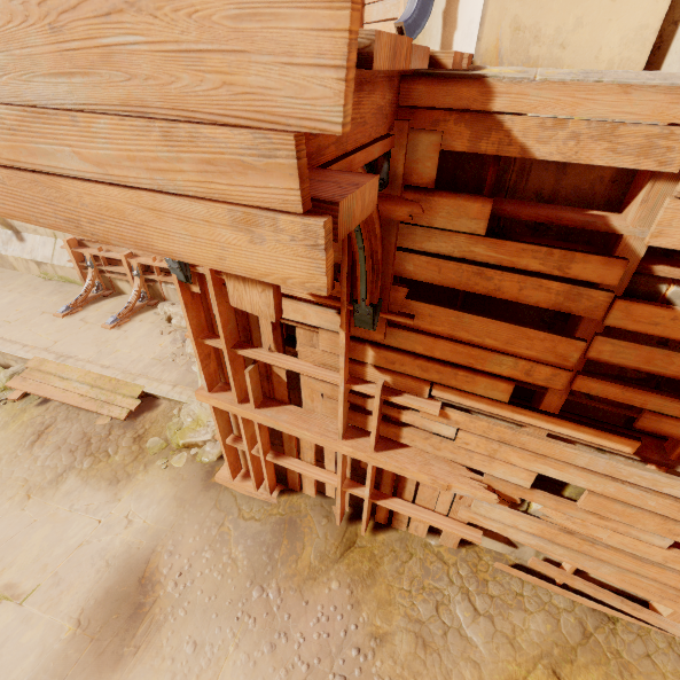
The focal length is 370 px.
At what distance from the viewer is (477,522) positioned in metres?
3.60

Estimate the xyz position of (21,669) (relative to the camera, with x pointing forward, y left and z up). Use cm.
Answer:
(372, 308, -318)

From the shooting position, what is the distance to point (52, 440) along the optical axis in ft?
21.0

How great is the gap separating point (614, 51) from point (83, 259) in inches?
441

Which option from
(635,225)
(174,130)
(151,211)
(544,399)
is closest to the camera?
(174,130)

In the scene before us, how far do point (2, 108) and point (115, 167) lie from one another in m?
0.39

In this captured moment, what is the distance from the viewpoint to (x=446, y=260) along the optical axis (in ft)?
7.34

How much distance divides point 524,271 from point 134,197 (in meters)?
2.07

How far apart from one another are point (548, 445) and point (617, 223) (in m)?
1.65

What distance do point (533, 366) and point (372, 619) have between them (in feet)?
10.4

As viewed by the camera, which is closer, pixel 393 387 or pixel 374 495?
pixel 393 387

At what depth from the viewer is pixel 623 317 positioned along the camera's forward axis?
2.02 meters

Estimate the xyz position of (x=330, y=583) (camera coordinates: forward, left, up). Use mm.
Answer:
(4096, 93, -2651)

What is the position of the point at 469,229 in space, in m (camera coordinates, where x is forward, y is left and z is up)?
(2.08, -0.75, 0.64)

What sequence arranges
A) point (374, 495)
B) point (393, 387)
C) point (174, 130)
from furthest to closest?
point (374, 495) > point (393, 387) > point (174, 130)

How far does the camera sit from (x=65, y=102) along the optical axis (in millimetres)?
952

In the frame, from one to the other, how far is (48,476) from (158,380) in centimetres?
216

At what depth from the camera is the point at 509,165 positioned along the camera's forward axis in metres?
2.08

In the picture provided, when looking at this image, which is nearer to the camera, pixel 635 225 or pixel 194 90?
pixel 194 90

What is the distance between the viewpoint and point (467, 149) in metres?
1.86

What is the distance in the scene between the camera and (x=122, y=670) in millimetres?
3654

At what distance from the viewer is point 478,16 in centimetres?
204

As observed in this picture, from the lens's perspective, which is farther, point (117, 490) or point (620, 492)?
point (117, 490)
